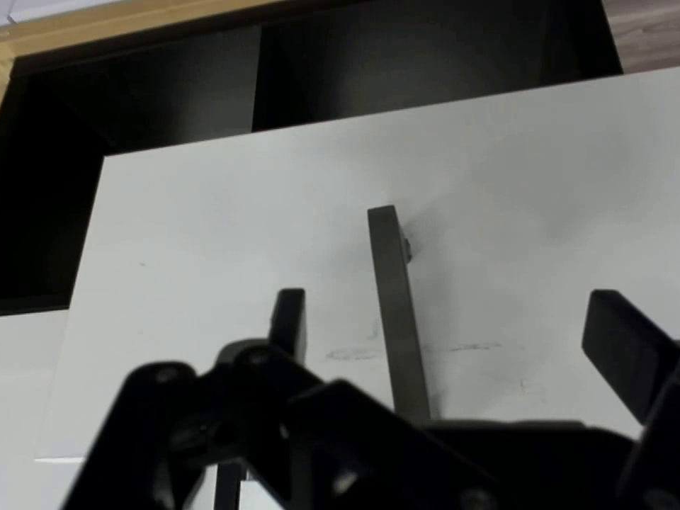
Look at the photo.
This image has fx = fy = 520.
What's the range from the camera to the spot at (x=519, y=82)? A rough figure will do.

74 cm

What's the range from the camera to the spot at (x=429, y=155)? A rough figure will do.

25 cm

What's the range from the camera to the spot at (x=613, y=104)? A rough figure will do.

24 cm

